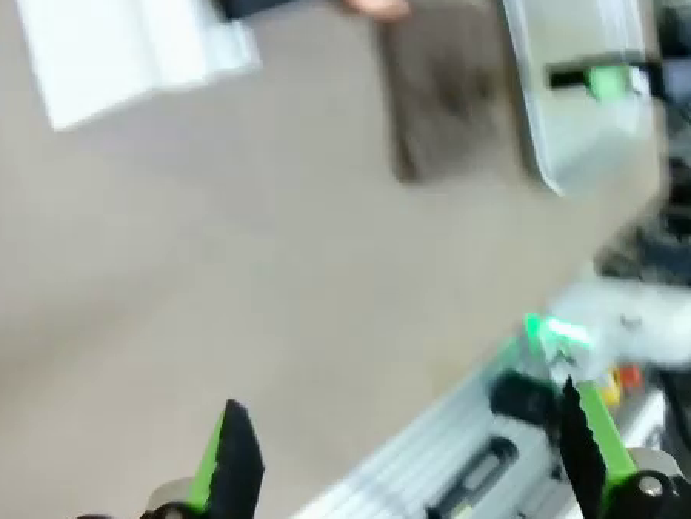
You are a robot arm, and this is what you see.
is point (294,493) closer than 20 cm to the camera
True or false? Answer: False.
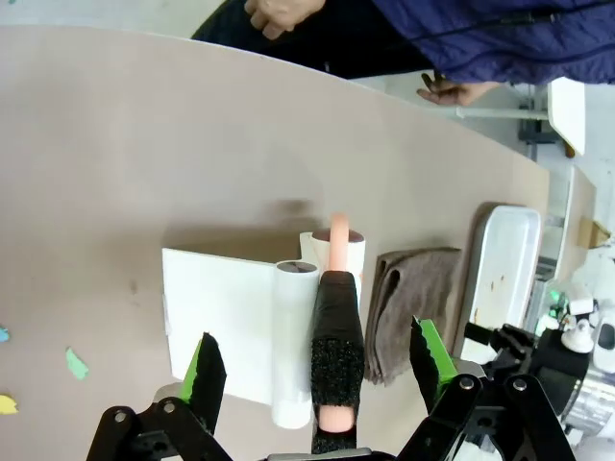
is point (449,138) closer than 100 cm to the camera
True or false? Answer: True.
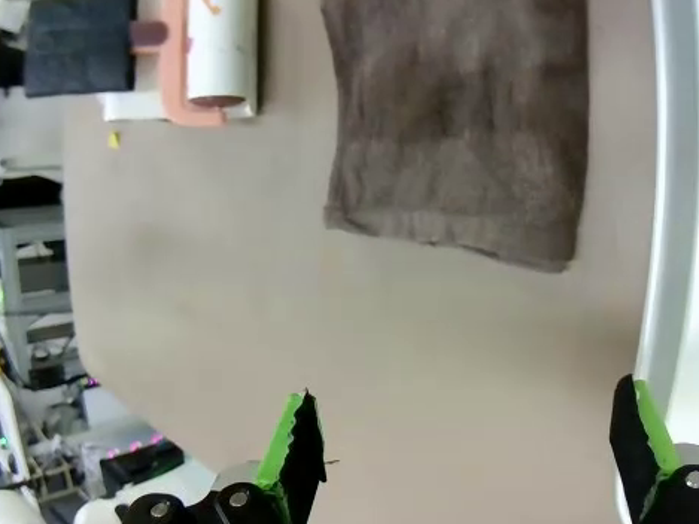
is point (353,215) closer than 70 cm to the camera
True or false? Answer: True.
